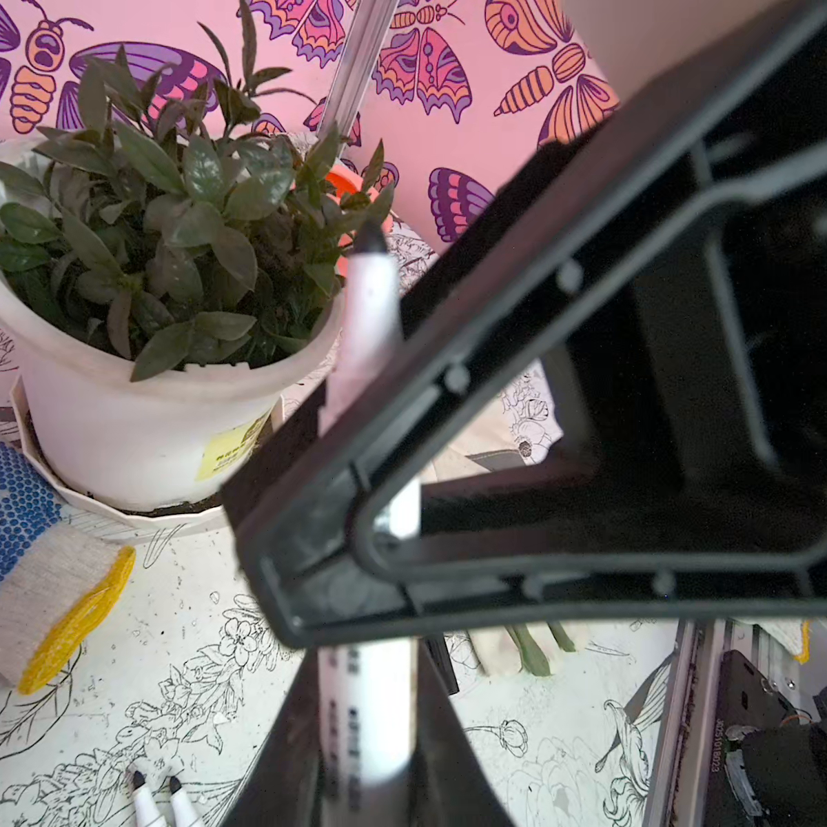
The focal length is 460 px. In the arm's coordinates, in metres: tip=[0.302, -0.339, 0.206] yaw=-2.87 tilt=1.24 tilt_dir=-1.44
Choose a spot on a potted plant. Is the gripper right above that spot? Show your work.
Potted plant: at (131, 429)
Going straight down, the gripper lands at: (201, 787)
Offset right in the picture ≈ -0.071 m
Offset up in the picture ≈ 0.107 m
Picture right, in the arm's axes = (cos(yaw), sin(yaw)) = (cos(-2.87), sin(-2.87)) = (-0.963, -0.268)
Picture up, in the arm's axes = (-sin(yaw), cos(yaw)) = (0.268, -0.963)
Move = offset right × picture right + offset up × picture up = -0.071 × (-0.963, -0.268) + 0.107 × (0.268, -0.963) = (0.097, -0.084) m
Goal = tip + move = (0.302, -0.339) + (0.097, -0.084) = (0.399, -0.423) m
Distance to move = √(0.097² + (-0.084)²) = 0.128 m
Lined up (within 0.02 m)? 0.128 ≥ 0.02, so no
